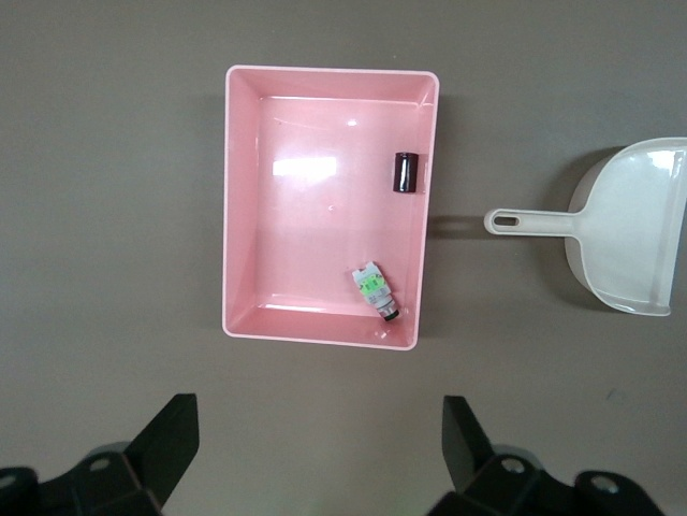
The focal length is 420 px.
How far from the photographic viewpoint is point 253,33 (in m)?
0.563

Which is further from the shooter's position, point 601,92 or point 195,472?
point 195,472

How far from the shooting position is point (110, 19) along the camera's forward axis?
57.2cm

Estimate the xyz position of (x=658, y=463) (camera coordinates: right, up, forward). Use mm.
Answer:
(454, -293, 602)

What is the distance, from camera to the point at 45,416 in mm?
654

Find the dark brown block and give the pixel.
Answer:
(404, 173)

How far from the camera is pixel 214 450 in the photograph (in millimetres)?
644

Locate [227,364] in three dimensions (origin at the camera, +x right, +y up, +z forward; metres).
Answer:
(-0.180, -0.154, 0.625)

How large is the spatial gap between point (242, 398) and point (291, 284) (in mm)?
193

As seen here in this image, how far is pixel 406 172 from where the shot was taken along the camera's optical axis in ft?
1.785

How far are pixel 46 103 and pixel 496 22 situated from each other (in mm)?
636

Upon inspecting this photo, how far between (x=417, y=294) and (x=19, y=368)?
62.8 centimetres

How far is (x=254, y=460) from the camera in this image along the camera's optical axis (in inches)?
25.25

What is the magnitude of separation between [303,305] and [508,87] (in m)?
0.411

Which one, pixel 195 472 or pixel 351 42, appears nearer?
pixel 351 42

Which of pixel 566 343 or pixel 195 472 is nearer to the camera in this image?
pixel 566 343

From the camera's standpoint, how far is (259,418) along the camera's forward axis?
63.2cm

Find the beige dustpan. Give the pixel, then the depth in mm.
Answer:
(632, 242), 561 mm

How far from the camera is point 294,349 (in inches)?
24.22
